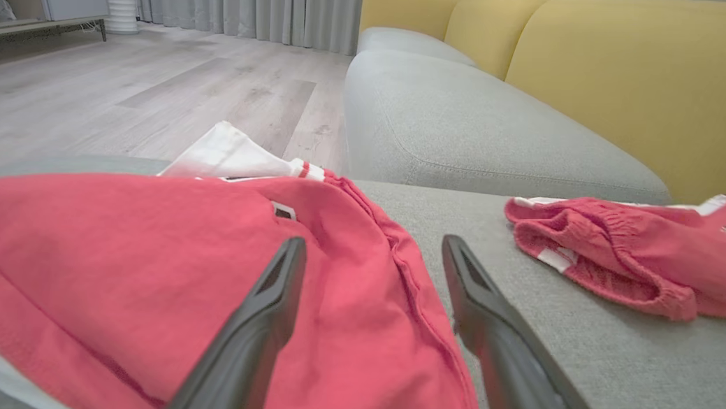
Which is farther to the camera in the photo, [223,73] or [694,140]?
[223,73]

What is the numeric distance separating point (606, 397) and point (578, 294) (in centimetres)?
7.6

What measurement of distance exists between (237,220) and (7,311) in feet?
0.272

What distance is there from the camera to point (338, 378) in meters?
0.131

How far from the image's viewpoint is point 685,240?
0.209 m

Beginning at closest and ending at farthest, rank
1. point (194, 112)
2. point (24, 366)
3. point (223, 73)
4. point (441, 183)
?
point (24, 366) → point (441, 183) → point (194, 112) → point (223, 73)

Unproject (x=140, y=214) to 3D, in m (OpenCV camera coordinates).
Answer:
(-0.089, 0.004, 0.138)

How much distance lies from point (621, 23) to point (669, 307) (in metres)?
0.997

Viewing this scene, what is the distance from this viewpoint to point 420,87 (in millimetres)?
818

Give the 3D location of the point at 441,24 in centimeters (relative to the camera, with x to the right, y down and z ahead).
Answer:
(56.5, -128.7, 246.1)

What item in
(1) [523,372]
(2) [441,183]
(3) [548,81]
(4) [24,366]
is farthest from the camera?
(3) [548,81]

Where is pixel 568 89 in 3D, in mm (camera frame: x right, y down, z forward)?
(630, -352, 1034)

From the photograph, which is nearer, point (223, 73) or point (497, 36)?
point (497, 36)

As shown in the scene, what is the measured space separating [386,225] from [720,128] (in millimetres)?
755

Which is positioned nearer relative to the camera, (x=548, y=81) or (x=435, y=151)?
(x=435, y=151)

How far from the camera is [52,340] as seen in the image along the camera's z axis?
11.5 cm

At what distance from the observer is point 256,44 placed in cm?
300.7

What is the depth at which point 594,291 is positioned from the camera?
0.221m

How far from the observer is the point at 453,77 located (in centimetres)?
95.7

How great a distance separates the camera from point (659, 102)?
71.3 cm

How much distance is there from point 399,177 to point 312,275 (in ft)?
1.329

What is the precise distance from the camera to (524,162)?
555 millimetres

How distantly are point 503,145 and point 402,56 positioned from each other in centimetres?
77.6
